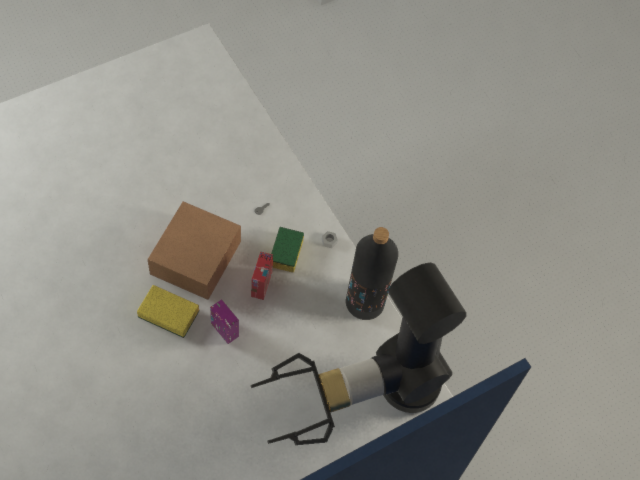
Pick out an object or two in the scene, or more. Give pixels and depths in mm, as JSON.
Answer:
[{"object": "bottle", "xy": [371, 274], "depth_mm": 2094}]

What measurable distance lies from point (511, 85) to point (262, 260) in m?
1.572

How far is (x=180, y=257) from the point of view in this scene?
224.7 cm

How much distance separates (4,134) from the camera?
2458mm

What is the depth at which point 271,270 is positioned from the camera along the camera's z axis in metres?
2.297

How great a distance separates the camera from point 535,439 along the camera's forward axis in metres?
2.887

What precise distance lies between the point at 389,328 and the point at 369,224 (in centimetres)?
94.4

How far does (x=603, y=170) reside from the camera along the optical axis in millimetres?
3346

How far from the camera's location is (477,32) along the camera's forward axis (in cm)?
359.4

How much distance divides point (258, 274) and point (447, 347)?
3.147ft

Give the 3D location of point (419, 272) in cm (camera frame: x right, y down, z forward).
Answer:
(17.3, 5.6, 179.7)

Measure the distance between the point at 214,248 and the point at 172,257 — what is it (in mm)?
93

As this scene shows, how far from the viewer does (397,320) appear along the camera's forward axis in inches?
90.09

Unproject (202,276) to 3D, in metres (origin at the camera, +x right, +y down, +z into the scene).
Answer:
(-0.253, 0.079, 2.228)

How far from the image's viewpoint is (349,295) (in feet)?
7.349

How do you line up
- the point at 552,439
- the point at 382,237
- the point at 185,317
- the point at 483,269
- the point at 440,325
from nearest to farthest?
the point at 440,325, the point at 382,237, the point at 185,317, the point at 552,439, the point at 483,269

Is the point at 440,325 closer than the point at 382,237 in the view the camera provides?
Yes

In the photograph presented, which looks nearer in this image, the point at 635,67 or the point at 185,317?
the point at 185,317
